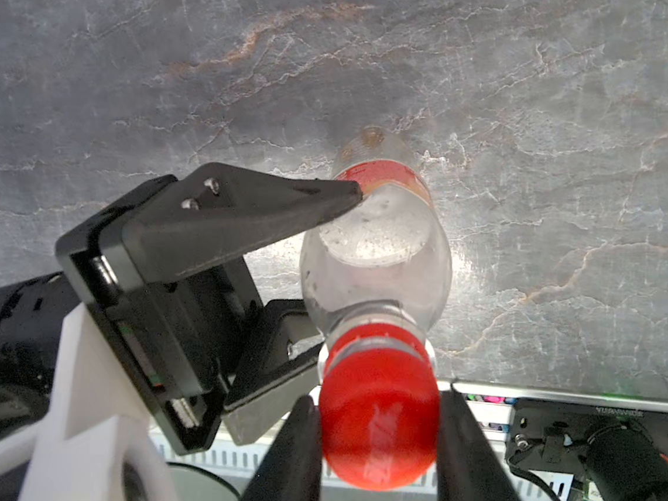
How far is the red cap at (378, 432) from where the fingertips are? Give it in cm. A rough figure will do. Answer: 1 centimetre
